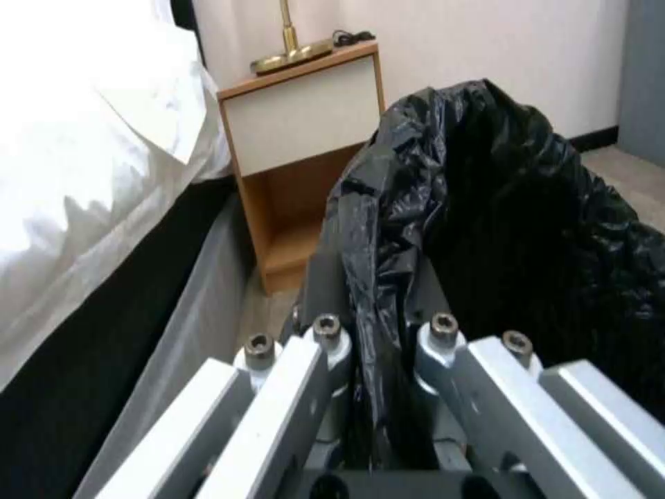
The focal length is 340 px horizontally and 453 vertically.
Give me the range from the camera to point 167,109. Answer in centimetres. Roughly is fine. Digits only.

54

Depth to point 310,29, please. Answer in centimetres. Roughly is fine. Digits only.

105

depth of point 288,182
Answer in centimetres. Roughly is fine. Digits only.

119

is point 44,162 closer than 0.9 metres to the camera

yep

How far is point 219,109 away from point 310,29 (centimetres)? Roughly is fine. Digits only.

41

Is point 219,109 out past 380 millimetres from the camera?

yep

